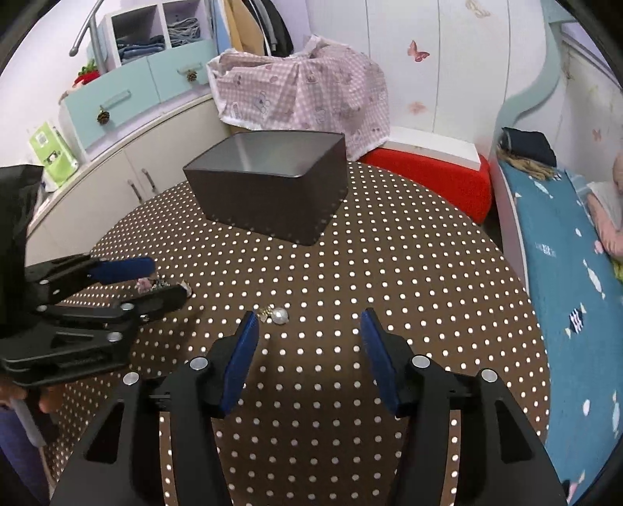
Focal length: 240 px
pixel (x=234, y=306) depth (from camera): 17.9 cm
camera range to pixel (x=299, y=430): 11.5 cm
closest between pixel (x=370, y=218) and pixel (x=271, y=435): pixel (x=271, y=435)
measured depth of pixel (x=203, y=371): 7.0 cm
